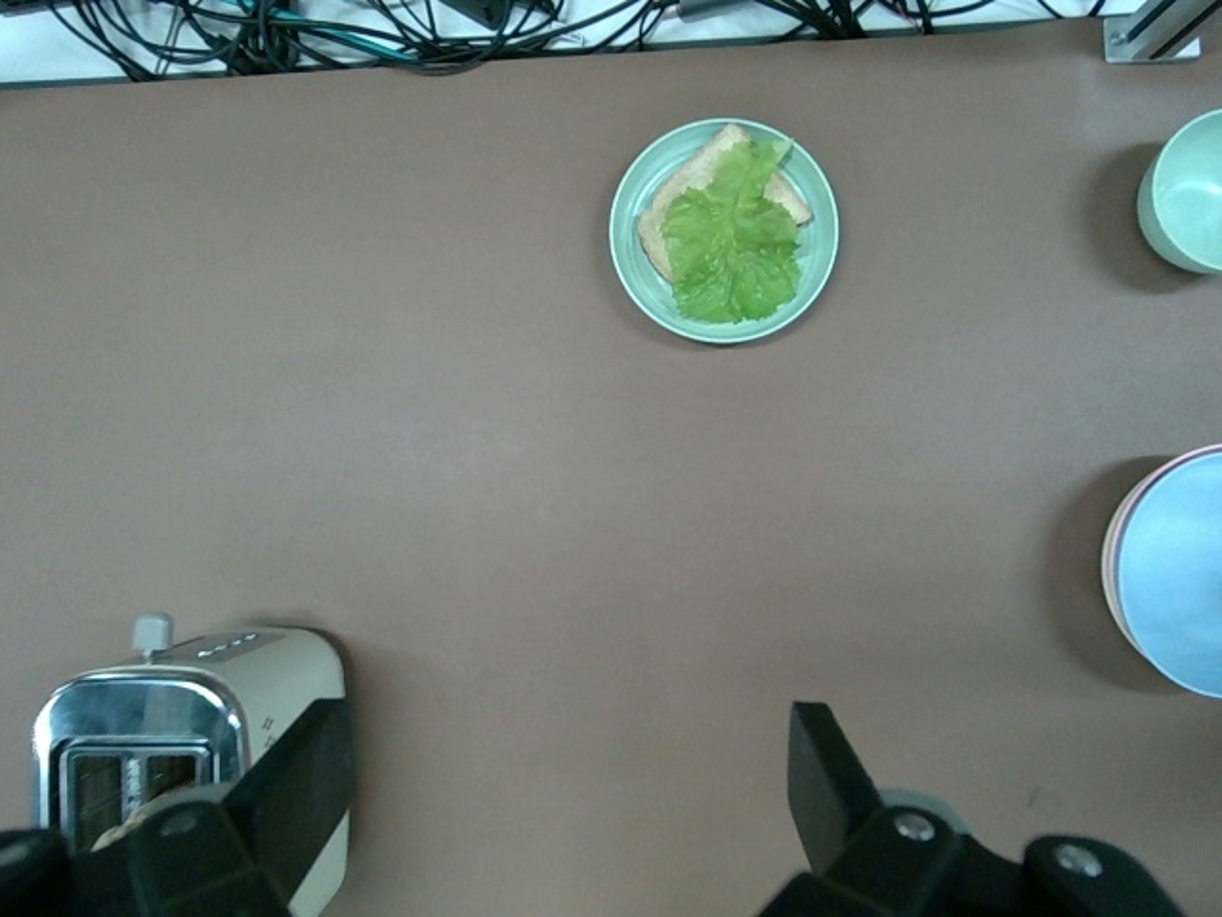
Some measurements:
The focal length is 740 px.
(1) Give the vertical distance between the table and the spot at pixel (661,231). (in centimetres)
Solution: 3.4 centimetres
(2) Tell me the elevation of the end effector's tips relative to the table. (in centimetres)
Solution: 49.4 centimetres
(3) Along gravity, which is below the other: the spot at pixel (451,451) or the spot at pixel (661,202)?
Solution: the spot at pixel (451,451)
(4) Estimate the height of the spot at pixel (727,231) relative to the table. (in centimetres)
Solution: 3.2 centimetres
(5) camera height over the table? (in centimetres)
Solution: 66.0 centimetres
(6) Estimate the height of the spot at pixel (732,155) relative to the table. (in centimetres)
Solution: 3.4 centimetres
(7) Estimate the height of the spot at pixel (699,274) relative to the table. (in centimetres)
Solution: 2.5 centimetres
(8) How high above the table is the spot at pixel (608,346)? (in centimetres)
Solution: 0.0 centimetres
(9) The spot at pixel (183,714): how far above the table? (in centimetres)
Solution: 17.3 centimetres
